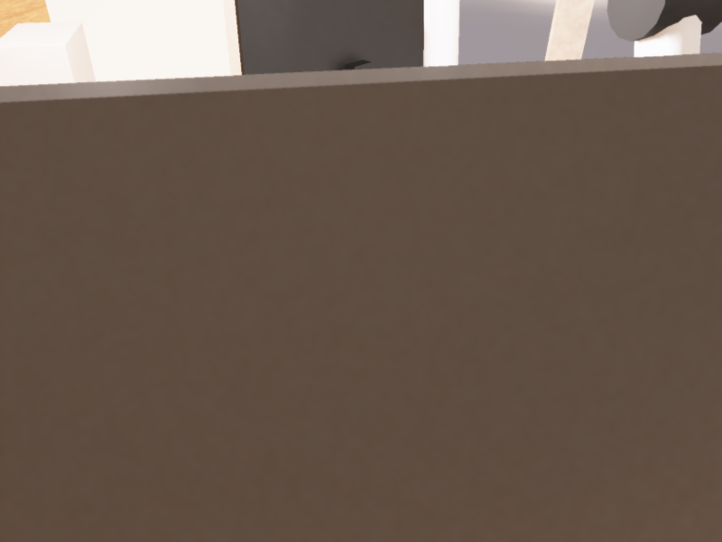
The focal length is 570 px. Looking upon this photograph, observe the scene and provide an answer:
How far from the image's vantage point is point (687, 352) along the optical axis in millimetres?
368

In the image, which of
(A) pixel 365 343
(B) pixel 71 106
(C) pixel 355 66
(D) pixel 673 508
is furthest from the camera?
(C) pixel 355 66

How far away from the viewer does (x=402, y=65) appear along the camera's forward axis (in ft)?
4.243

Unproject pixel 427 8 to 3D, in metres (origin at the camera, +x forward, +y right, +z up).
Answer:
(0.920, 0.106, 0.420)

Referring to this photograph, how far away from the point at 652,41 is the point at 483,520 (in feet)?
1.493

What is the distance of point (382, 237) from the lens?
26.3 cm

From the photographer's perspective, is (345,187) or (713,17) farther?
(713,17)

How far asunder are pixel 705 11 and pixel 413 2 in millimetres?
816

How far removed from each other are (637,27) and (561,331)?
0.368 metres

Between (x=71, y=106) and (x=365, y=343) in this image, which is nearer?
(x=71, y=106)

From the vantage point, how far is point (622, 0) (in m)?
0.552

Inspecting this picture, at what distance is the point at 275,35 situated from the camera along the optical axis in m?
0.988

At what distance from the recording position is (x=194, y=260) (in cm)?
24.6

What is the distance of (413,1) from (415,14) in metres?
0.028

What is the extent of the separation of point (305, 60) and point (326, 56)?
0.056 metres

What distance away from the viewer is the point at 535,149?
0.841ft

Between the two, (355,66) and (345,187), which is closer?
(345,187)

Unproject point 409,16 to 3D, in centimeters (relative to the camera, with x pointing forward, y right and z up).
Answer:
(124.7, 10.5, 55.2)

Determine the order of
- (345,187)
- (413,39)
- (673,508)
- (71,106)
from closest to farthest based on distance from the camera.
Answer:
(71,106)
(345,187)
(673,508)
(413,39)

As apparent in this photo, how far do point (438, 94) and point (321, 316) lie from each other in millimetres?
117

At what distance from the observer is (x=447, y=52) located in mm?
933

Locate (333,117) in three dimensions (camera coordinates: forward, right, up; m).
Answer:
(0.226, -0.011, 0.060)

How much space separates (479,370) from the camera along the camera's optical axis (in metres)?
0.330
